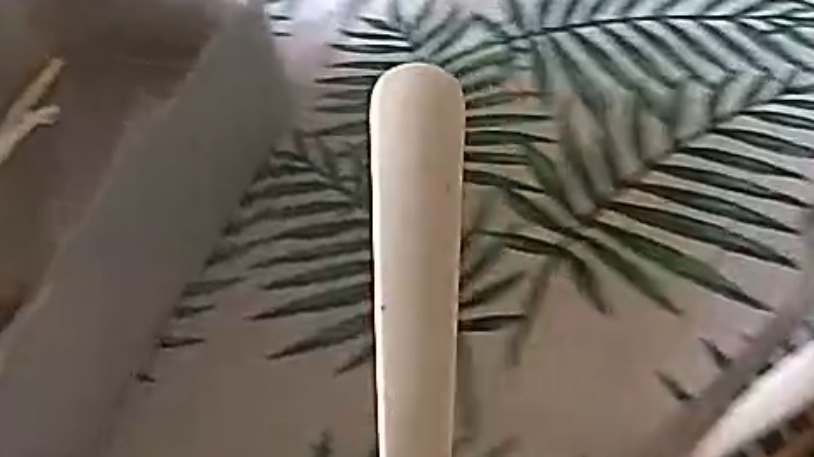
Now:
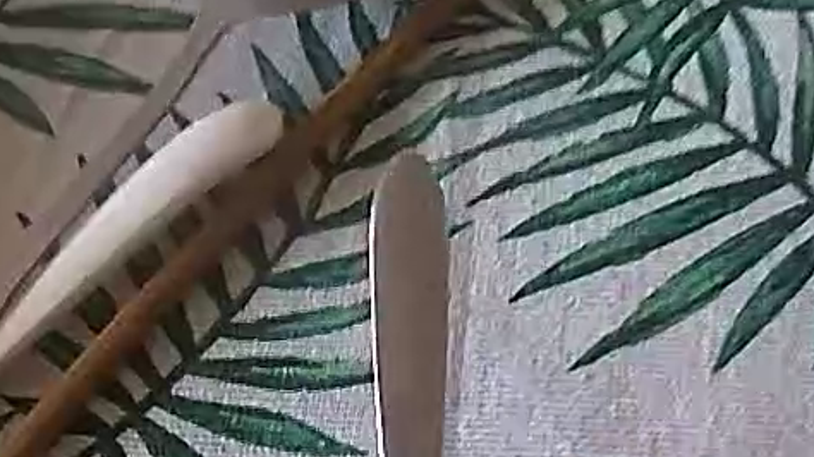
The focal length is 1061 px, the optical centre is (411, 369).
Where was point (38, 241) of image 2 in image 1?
[700, 405]
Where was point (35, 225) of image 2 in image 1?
[685, 389]
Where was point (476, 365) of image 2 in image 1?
out of view
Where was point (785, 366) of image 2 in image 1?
out of view
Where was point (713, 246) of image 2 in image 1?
out of view
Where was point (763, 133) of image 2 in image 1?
out of view
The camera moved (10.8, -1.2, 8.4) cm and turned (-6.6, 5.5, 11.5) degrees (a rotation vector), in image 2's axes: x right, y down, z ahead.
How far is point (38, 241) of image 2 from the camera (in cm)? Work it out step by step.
Match in image 1: (700, 405)
Lens distortion: too large to triangulate
Estimated depth ≈ 18.3 cm
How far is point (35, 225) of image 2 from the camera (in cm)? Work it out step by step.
Match in image 1: (685, 389)
Lens distortion: too large to triangulate
Estimated depth ≈ 18.5 cm
